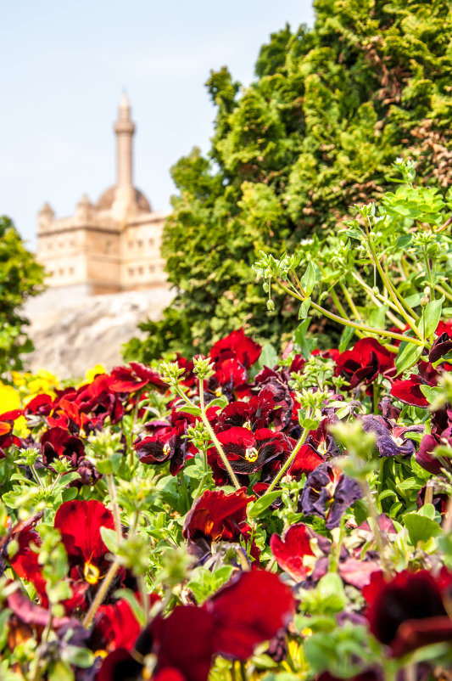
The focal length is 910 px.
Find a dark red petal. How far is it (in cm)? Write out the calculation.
Pixel: (248, 612)
Edges: (214, 649), (280, 581)
Span in the image = sqrt((280 - 214)^2 + (649 - 581)^2) = 95 px
Physical span: about 3.1 cm
Depth = focal length * physical span / span in the image = 910 * 3.1 / 95 = 29.7 cm
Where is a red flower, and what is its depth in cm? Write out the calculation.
Pixel: (209, 630)
Edges: (97, 679), (290, 593)
Span in the image = sqrt((290 - 97)^2 + (679 - 593)^2) = 211 px
Physical span: about 6.8 cm
Depth = focal length * physical span / span in the image = 910 * 6.8 / 211 = 29.3 cm
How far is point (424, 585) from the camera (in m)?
0.290
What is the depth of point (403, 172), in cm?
36.4
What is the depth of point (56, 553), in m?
0.293
